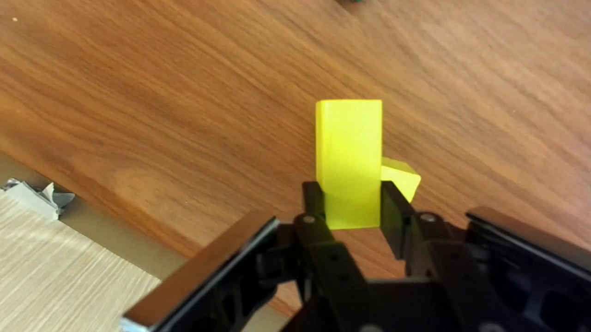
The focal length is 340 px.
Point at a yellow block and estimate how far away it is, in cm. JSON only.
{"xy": [347, 118], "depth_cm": 15.1}
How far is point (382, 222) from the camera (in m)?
0.163
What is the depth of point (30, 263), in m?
0.252
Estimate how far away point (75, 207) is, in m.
0.267
